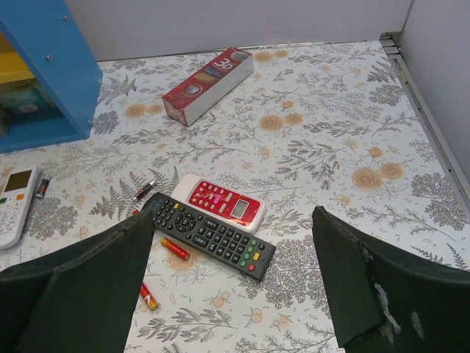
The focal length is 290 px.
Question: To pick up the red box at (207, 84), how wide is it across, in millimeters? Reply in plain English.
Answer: Measured across, the red box at (207, 84) comes to 68 mm.

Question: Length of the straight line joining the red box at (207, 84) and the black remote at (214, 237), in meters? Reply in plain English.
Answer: The direct distance between the red box at (207, 84) and the black remote at (214, 237) works out to 0.289 m.

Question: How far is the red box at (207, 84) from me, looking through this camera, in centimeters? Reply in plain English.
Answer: The depth of the red box at (207, 84) is 51.8 cm.

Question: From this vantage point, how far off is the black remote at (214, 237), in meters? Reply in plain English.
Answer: The z-distance from the camera to the black remote at (214, 237) is 0.364 m.

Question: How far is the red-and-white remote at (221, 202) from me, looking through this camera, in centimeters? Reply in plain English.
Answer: Relative to the camera, the red-and-white remote at (221, 202) sits at a depth of 39.7 cm.

